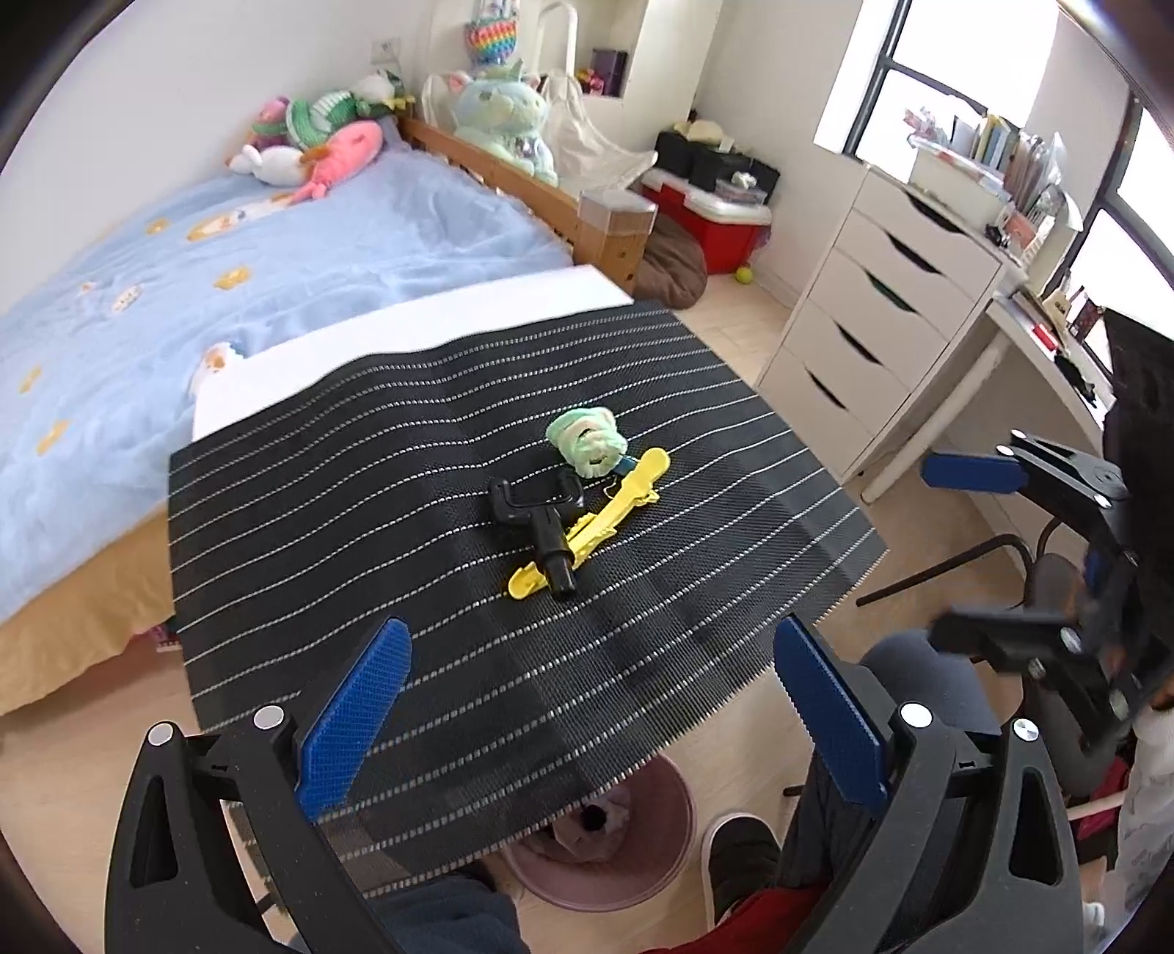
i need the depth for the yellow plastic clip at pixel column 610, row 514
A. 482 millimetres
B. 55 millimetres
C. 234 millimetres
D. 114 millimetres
C

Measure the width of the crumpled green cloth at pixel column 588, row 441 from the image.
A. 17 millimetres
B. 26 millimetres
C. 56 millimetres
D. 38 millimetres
D

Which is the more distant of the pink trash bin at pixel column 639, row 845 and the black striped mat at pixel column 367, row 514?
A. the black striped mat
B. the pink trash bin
B

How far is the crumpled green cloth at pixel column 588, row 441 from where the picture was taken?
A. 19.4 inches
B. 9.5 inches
B

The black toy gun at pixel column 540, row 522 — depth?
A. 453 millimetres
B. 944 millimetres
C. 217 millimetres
C

